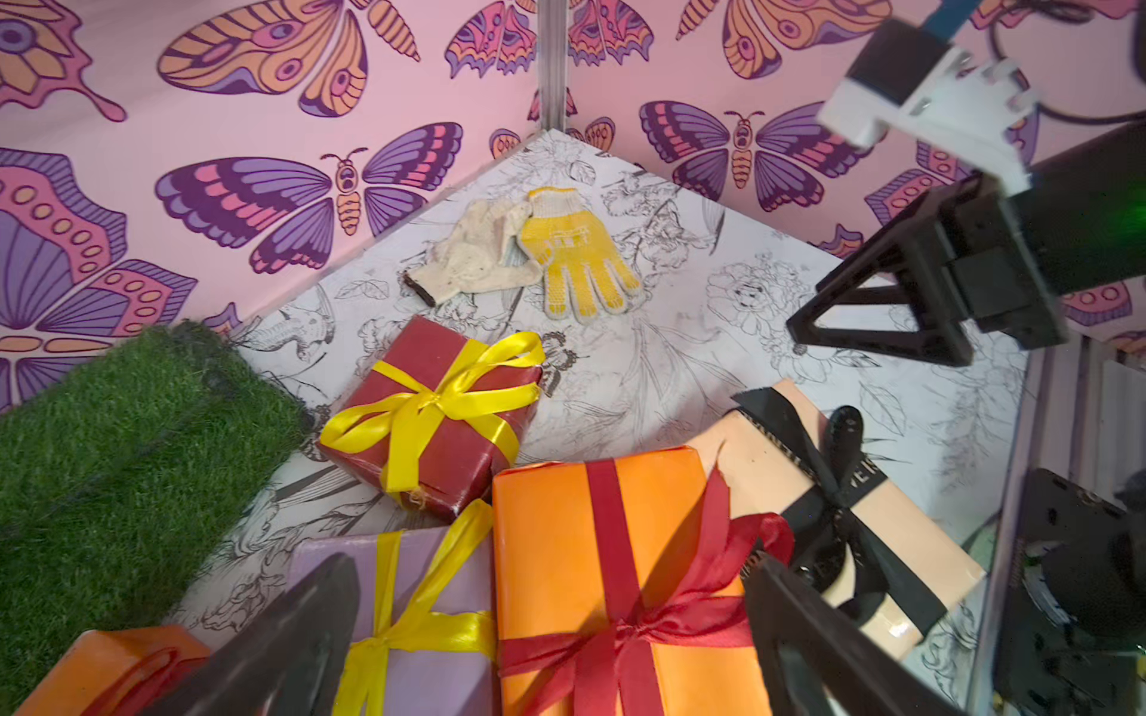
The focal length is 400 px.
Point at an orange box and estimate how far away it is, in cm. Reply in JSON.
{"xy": [551, 583], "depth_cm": 23.0}
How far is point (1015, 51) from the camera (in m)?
0.377
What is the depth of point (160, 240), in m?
0.398
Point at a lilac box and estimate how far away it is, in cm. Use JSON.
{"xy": [436, 682], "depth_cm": 22.6}
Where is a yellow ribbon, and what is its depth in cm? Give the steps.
Position in the image: (403, 416)
Endpoints: (322, 443), (539, 391)
Size in the image = sqrt((539 - 322)^2 + (443 - 391)^2) = 223 px
True size: about 17.1 cm
Depth = focal length * true size / size in the image = 400 * 17.1 / 223 = 30.7 cm
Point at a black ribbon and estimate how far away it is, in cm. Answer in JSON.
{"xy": [845, 475], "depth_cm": 30.0}
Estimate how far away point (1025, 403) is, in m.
0.413
